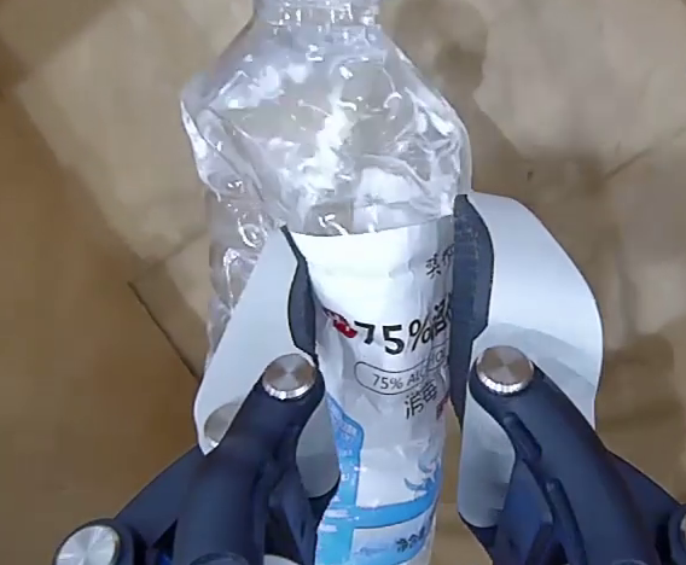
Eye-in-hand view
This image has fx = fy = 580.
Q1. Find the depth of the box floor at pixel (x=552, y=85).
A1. Approximately 177 millimeters

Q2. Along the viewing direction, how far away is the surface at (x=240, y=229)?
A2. Approximately 126 millimeters

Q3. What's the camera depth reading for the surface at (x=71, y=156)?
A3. Approximately 236 millimeters

